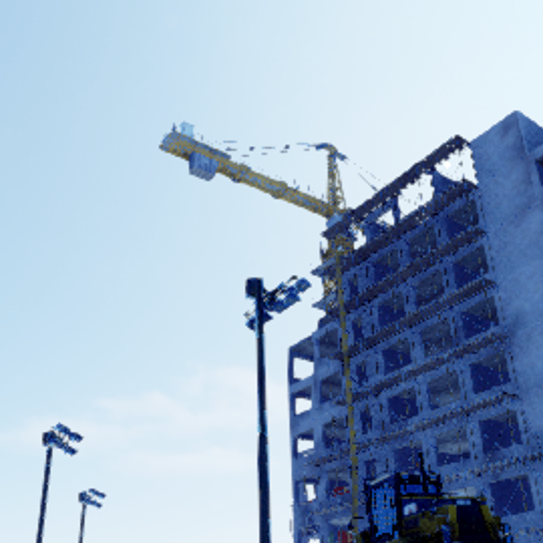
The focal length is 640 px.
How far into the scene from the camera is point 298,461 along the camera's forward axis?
180 feet

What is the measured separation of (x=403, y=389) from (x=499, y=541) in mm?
31982

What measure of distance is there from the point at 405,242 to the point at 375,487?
34.4m

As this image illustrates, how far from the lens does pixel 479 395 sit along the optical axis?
1604 inches

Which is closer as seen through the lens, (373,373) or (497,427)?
(497,427)

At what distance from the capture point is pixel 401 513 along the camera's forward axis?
57.7 feet

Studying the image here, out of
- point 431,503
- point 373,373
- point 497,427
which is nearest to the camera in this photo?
point 431,503

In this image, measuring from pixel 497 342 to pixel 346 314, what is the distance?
16014mm

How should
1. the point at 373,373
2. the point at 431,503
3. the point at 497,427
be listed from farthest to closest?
1. the point at 373,373
2. the point at 497,427
3. the point at 431,503

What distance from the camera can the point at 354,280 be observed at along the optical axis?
52.6 meters

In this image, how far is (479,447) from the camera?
39759 millimetres

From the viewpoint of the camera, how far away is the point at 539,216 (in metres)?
41.1

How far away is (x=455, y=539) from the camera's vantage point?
15062 mm

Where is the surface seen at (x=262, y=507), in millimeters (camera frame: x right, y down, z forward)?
(-198, 7109, 18707)

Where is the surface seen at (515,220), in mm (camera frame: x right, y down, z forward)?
(16695, -3321, 42690)

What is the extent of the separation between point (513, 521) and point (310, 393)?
26374mm

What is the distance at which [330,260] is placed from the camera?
76.2 metres

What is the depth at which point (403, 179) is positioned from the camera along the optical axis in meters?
52.0

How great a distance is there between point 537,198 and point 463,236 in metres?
5.54

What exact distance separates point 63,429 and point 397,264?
30.9 m

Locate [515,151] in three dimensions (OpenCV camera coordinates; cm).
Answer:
(1722, -816, 4443)

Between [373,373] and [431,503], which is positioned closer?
[431,503]
